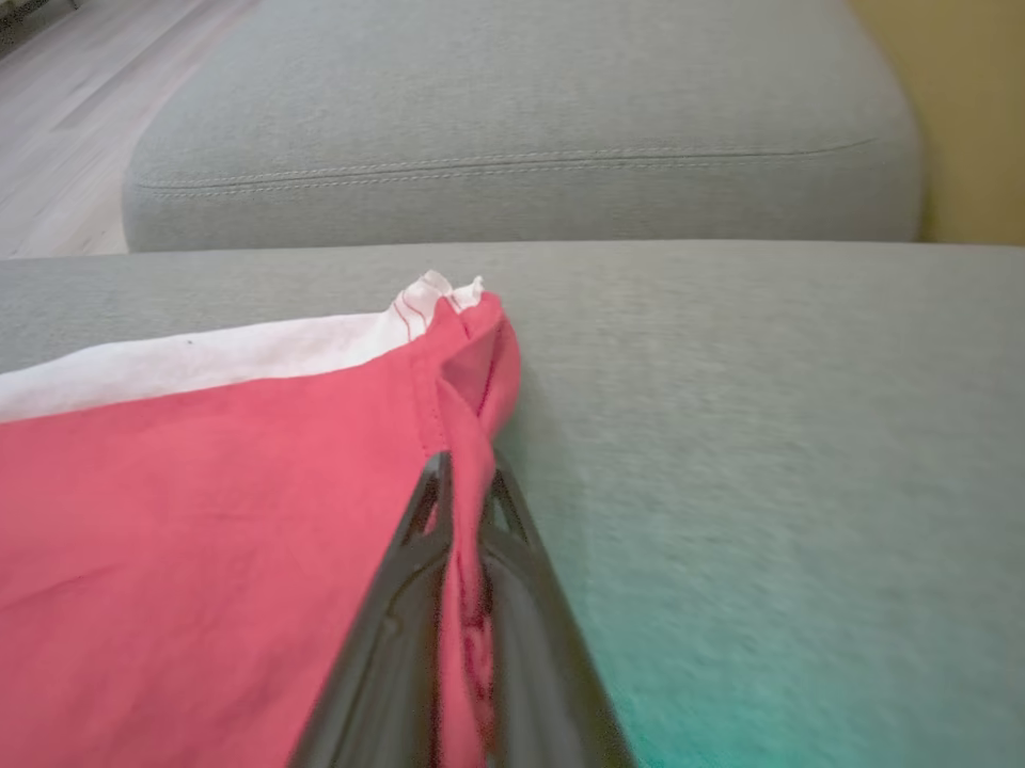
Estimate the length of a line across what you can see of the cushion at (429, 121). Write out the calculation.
Physical size ≈ 49.8 cm
Endpoints: (150, 126), (910, 115)
Size in the image = √((910 - 150)² + (126 - 115)²) = 760 px
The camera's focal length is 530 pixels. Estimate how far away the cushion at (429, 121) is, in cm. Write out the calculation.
Depth = focal length × physical size / size in the image = 530 × 49.8 / 760 = 34.7 cm
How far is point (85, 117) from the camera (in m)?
1.372
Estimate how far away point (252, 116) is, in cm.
35.3
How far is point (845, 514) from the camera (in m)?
0.113
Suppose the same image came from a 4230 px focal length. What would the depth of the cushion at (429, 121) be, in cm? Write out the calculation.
Depth = focal length × physical size / size in the image = 4230 × 49.8 / 760 = 277.2 cm
